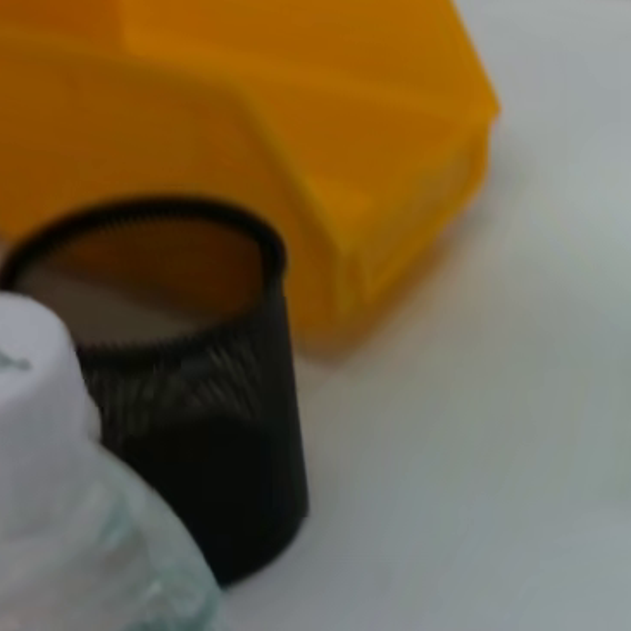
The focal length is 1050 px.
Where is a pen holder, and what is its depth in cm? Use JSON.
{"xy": [207, 414], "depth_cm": 29.6}
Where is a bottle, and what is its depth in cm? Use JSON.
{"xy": [33, 621], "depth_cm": 17.6}
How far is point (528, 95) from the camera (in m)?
0.619
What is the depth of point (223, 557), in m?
0.331
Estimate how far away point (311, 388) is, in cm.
41.6
